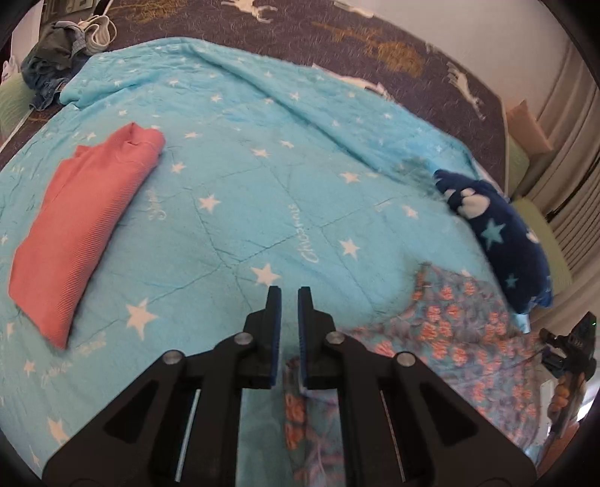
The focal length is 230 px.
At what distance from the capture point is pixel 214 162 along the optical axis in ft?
0.815

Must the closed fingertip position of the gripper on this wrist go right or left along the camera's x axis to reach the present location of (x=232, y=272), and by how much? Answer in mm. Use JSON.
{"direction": "left", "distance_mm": 43}

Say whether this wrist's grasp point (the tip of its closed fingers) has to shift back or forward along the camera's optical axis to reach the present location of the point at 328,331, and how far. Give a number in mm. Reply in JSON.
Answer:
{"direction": "back", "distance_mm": 44}

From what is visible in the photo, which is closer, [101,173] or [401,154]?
[101,173]

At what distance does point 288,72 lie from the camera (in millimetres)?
483

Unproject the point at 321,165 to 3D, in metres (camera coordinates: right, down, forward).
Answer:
(0.043, -0.097, 0.300)

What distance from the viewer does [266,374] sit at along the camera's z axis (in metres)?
0.066

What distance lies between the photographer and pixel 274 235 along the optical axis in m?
0.198

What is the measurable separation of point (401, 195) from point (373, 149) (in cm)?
22.5

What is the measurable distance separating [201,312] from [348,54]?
2.649 ft

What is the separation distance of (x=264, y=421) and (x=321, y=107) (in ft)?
1.811

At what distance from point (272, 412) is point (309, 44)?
84.5 cm

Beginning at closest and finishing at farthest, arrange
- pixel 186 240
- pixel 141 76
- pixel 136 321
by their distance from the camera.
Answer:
pixel 136 321 < pixel 186 240 < pixel 141 76

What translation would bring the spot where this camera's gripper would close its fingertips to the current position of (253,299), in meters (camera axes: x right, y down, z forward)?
(-0.026, 0.009, 0.028)

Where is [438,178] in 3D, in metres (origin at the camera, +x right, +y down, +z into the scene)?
(0.343, -0.135, 0.442)

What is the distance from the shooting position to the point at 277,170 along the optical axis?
260 millimetres

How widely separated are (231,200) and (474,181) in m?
0.484

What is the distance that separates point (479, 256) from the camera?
0.287 m

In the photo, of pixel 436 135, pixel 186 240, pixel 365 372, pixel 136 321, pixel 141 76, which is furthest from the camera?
pixel 436 135

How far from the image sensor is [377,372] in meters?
0.064

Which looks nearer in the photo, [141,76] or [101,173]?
[101,173]

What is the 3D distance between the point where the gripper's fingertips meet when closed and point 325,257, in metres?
0.076

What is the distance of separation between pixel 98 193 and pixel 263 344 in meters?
0.227

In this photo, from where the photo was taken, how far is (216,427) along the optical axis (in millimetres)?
41

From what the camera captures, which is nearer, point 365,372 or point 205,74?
point 365,372

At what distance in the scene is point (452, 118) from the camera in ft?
2.015

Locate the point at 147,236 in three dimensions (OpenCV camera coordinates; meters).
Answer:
(-0.124, -0.001, 0.176)
